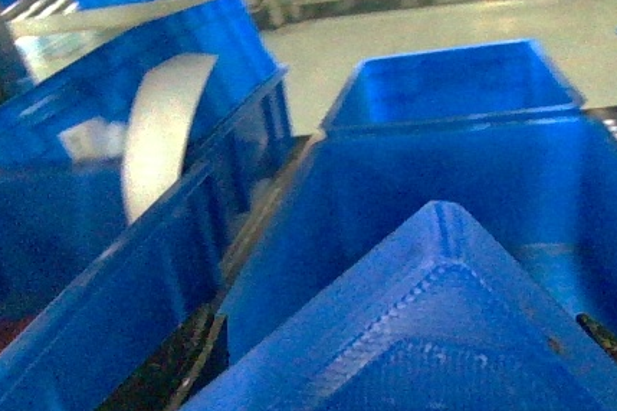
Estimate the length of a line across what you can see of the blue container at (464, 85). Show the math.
Actual span: about 31.7 cm
Opposite edges: (335, 102), (559, 74)
Span in the image = sqrt((559 - 335)^2 + (102 - 74)^2) = 226 px
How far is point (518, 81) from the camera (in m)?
1.03
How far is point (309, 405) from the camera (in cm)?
6.2
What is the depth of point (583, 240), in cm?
66.3
